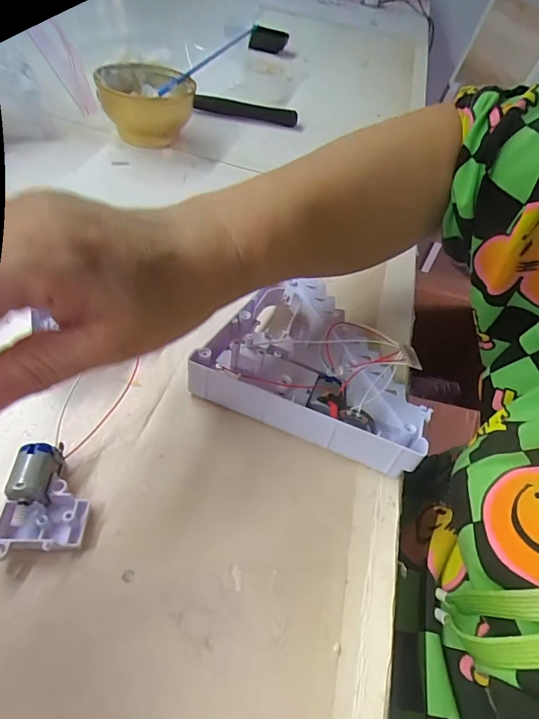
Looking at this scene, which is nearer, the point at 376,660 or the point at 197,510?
the point at 376,660

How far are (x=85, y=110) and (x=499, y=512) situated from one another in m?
0.51

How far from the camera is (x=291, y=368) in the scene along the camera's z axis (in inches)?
10.38

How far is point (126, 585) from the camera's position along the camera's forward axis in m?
0.19

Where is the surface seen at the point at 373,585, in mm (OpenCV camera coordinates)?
(50, 107, 207)

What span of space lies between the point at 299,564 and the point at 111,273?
6.16 inches

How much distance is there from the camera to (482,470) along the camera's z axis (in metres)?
0.22

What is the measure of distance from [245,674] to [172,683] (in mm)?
29

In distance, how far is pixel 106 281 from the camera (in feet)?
0.47

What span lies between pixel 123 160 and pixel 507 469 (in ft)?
1.41

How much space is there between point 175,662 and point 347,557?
0.290ft

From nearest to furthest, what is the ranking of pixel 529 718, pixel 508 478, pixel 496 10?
pixel 529 718, pixel 508 478, pixel 496 10

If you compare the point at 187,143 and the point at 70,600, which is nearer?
the point at 70,600

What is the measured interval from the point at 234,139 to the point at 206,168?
0.11 m

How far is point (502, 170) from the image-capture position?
239mm

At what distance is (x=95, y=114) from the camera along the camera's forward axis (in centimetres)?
45.8

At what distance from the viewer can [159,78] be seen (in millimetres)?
478

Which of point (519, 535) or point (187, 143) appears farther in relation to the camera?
point (187, 143)

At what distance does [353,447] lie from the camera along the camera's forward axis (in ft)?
0.79

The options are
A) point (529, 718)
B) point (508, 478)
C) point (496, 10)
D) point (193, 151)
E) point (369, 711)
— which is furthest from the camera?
point (496, 10)

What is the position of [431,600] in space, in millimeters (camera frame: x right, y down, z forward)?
(88, 131, 237)

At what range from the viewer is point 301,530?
0.22 metres

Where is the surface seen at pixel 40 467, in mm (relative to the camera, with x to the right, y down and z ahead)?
(-106, 50, 202)
